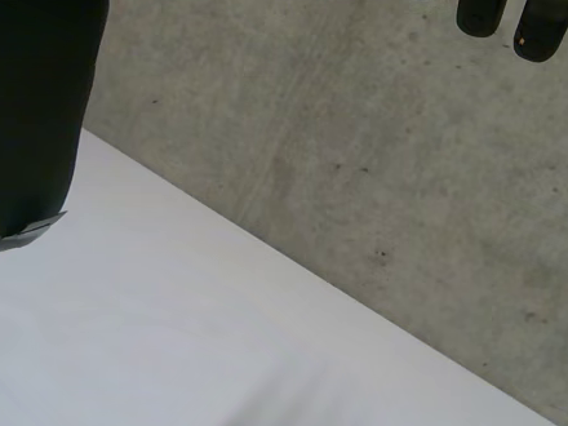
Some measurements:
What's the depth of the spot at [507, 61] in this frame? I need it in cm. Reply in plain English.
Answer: The spot at [507, 61] lies at roughly 60 cm from the camera.
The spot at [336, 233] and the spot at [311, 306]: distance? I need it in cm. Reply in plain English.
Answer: In the real scene, the spot at [336, 233] and the spot at [311, 306] are separated by 12 cm, point to point.
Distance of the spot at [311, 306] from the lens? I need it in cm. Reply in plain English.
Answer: The distance from the camera to the spot at [311, 306] is 64 cm.
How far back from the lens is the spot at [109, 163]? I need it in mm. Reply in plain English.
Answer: Relative to the camera, the spot at [109, 163] sits at a depth of 771 mm.
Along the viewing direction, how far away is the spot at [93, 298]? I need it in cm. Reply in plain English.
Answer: The distance from the camera to the spot at [93, 298] is 47 cm.
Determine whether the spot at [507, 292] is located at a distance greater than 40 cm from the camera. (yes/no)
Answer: Yes
